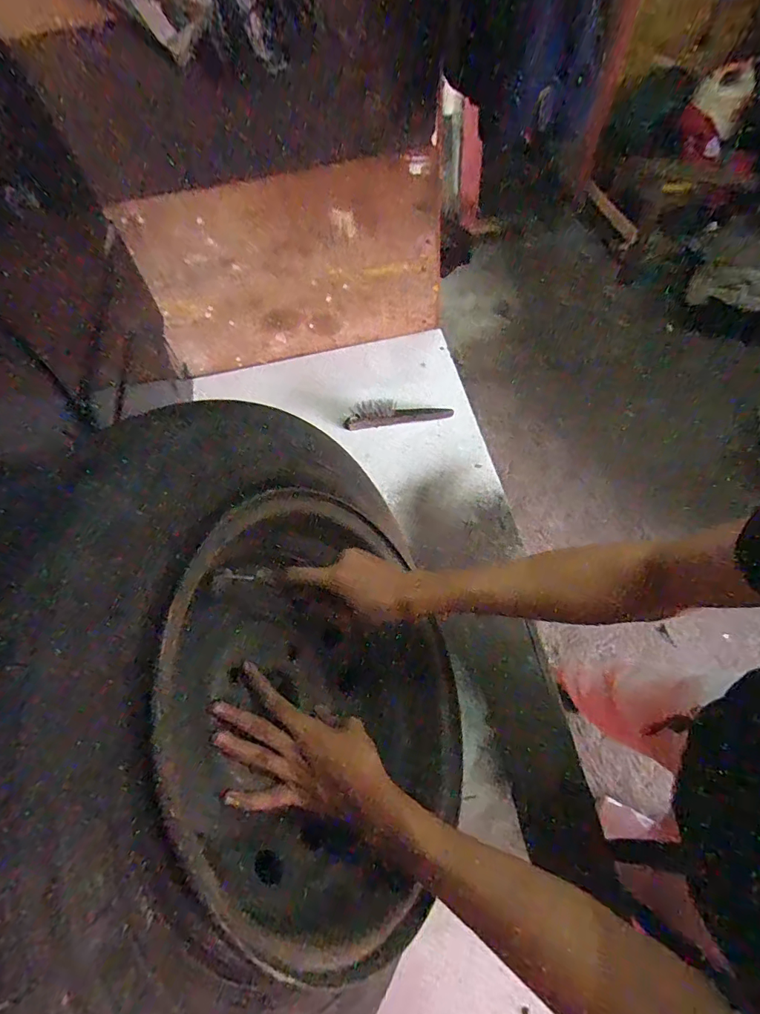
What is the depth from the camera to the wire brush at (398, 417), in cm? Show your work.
Edge pixels: (342, 423), (454, 410)
Actual size parallel to the image plane ≈ 22.3 cm
Size in pixels = √((454 − 342)² + (423 − 410)²) = 113 px
Focal length ≈ 460 px
Depth = focal length × actual size / size in pixels = 460 × 22.3 / 113 = 90.8 cm
